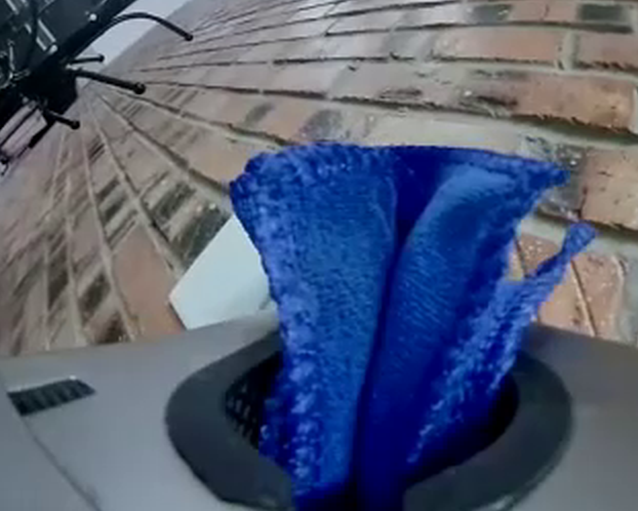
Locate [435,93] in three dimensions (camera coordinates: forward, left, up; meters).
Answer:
(0.188, -0.082, 0.113)

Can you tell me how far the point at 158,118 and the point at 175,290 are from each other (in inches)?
16.38

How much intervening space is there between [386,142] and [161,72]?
33.60 inches

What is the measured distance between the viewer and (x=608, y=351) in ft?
0.201

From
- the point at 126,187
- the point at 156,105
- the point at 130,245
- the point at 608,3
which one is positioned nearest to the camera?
the point at 608,3

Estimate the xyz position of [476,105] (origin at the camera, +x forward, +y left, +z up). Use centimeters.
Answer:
(16.3, -10.0, 9.2)

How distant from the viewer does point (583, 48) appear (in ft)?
0.426

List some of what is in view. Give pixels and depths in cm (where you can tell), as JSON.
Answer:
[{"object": "panel", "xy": [216, 278], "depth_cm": 20.4}, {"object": "cloth", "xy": [372, 265]}]

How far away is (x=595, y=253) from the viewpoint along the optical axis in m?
0.100

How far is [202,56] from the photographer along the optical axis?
60.1 centimetres

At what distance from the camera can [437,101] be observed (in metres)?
0.183

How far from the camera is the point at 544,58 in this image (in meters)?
0.146

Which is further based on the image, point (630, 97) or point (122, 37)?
point (122, 37)

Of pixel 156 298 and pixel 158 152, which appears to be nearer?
pixel 156 298

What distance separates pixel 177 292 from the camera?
0.217 meters

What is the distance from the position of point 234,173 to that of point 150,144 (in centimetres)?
26.3

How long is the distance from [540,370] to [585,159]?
0.386 ft

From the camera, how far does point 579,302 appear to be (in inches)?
3.92
